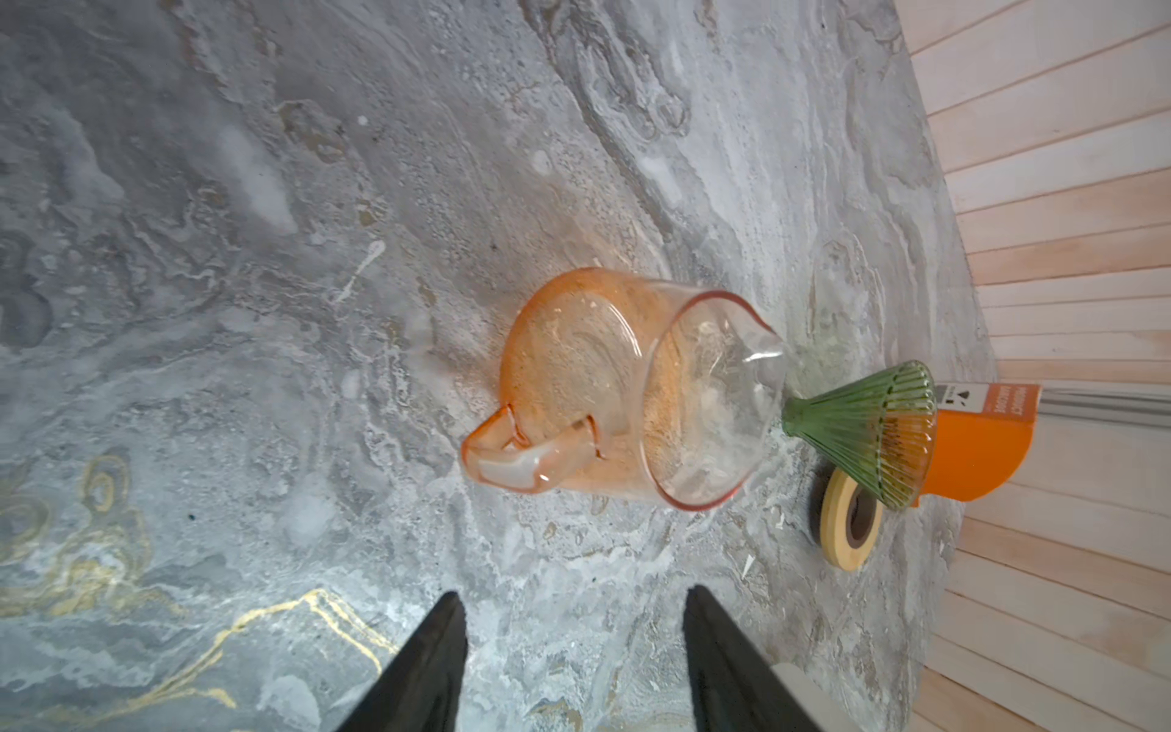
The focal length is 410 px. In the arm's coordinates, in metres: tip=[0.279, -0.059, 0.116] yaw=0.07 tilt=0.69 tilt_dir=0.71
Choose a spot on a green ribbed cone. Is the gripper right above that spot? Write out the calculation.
Green ribbed cone: at (868, 430)
Going straight down, the gripper lands at: (436, 484)
Offset right in the picture: about 0.243 m
Offset up in the picture: about 0.007 m
Picture right, in the arm's axes = (cos(yaw), sin(yaw)) = (cos(0.07), sin(0.07)) = (0.998, 0.070)
Picture up, in the arm's axes = (-sin(yaw), cos(yaw)) = (-0.070, 0.998)
Move = offset right * picture right + offset up * picture up = 0.243 * (0.998, 0.070) + 0.007 * (-0.070, 0.998) = (0.242, 0.024) m
Goal = tip + move = (0.279, -0.059) + (0.242, 0.024) = (0.521, -0.035) m
Distance to move = sqrt(0.242^2 + 0.024^2) = 0.243 m
Lined up (within 0.02 m)? 0.243 >= 0.02, so no
